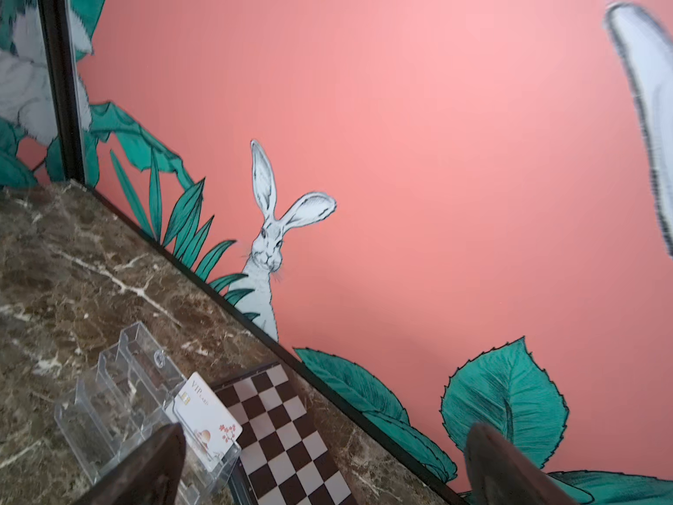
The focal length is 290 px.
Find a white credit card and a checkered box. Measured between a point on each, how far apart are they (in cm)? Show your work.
White credit card: at (196, 408), depth: about 33.1 cm
Checkered box: at (298, 484), depth: about 36.3 cm
Offset across the image: about 15.2 cm
Depth offset = 36.3 - 33.1 = 3.2 cm
Straight-line distance = sqrt(offset across the image^2 + depth offset^2) = sqrt(15.2^2 + 3.2^2) = 15.5 cm
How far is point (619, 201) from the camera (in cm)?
28.1
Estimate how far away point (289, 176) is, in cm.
44.3
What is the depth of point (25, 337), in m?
0.406
